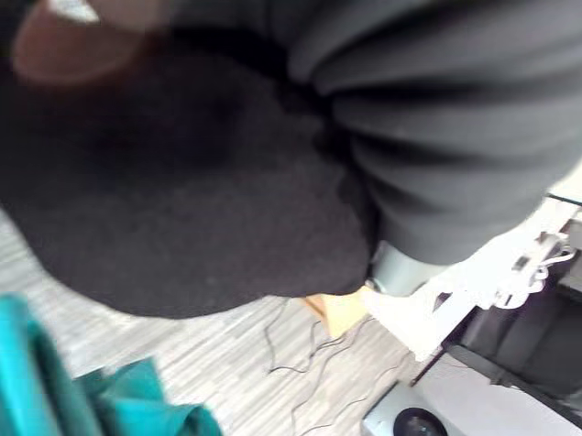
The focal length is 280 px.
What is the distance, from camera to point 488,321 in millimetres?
1010

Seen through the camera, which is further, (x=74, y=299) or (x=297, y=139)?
(x=74, y=299)

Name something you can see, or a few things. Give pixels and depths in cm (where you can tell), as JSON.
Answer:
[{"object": "black cloth", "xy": [173, 190], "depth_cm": 6.8}, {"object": "teal cloth", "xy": [108, 401]}]

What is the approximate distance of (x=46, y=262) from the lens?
0.07 m

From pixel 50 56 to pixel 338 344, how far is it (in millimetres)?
1579

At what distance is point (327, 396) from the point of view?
1661mm

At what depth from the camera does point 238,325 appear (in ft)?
3.05

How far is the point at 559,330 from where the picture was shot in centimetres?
88.6

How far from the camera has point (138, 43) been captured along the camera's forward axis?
0.07 metres

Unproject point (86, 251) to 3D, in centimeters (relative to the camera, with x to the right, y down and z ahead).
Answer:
(-4.9, 0.8, 6.8)

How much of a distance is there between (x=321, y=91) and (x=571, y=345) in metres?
1.29

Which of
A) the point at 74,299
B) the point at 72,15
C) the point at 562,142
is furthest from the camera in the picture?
the point at 74,299

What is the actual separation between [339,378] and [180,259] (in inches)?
74.34

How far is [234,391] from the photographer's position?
1.06 metres

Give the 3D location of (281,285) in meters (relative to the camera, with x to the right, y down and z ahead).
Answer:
(-0.003, 0.022, 0.089)

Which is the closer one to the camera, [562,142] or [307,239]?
[562,142]

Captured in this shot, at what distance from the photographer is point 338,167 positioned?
8.0cm

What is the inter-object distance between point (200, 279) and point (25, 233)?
0.134ft
